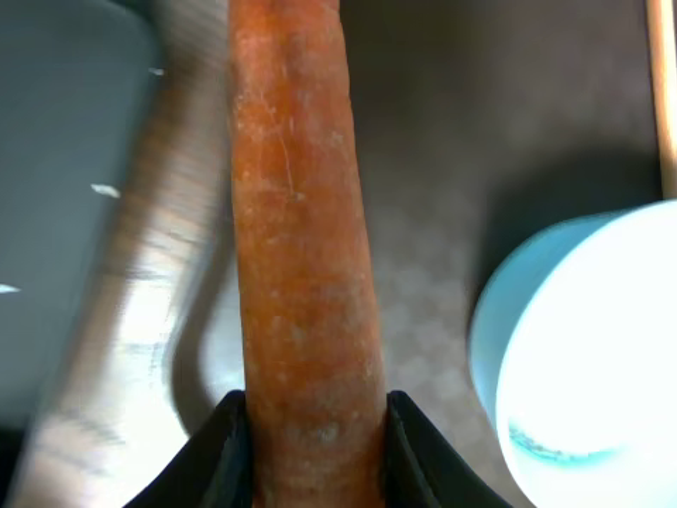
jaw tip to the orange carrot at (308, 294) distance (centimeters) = 3
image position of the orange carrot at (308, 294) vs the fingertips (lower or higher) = higher
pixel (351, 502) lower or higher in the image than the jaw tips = lower
